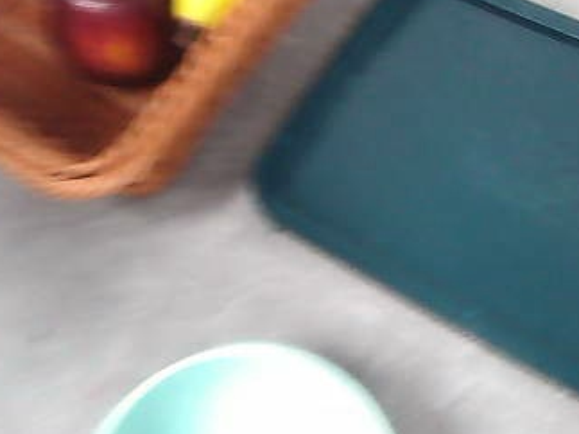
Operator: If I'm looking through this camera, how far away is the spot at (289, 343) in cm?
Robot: 35.9
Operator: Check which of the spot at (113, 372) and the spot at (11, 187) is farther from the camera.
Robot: spot at (11, 187)
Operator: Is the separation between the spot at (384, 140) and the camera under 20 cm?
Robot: no
